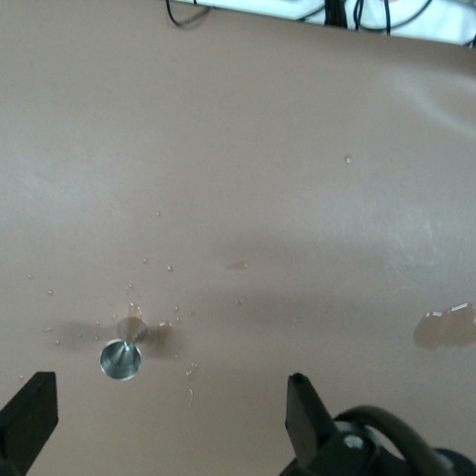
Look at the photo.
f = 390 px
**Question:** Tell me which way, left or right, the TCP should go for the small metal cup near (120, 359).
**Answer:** From what I can see, left.

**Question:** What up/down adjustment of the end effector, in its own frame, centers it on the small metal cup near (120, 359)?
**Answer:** Move the gripper 94 mm down.

